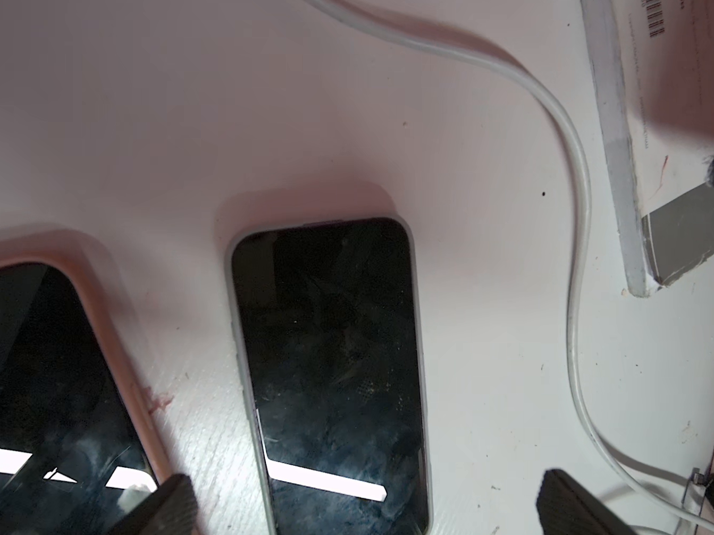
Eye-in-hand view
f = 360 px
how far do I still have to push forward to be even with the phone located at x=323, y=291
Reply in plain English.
The forward distance from the fingertips along the gripper's pointing direction to the phone located at x=323, y=291 is 0.061 meters.
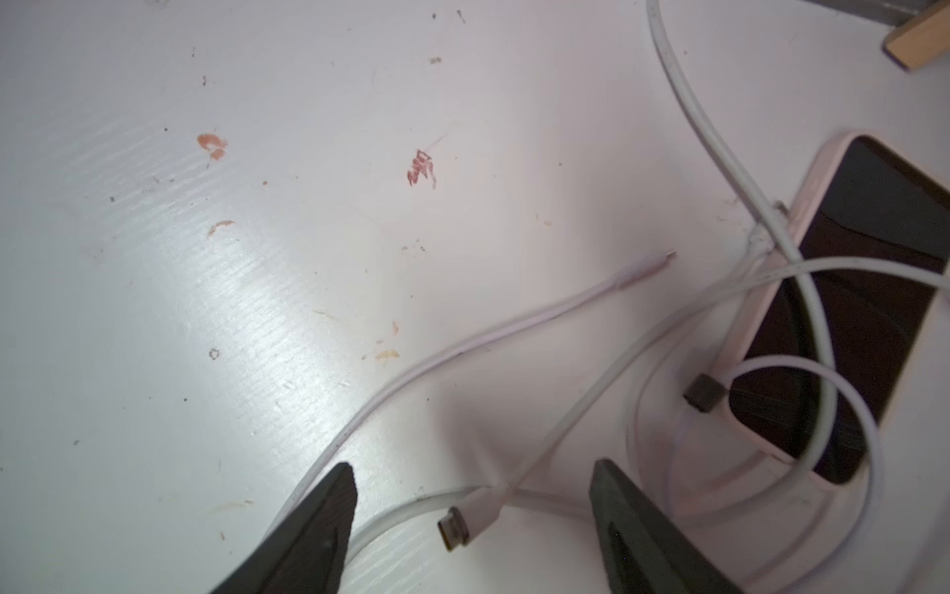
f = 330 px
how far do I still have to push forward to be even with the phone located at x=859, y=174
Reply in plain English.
The forward distance from the fingertips along the gripper's pointing direction to the phone located at x=859, y=174 is 0.107 meters.
